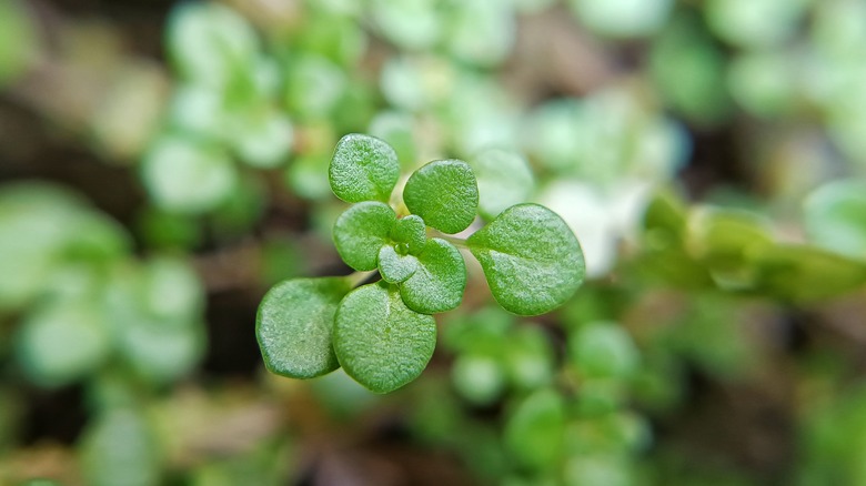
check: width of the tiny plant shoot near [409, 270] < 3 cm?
yep
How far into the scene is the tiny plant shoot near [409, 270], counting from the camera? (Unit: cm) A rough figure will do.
about 6 cm
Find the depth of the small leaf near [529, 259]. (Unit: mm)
about 63 mm
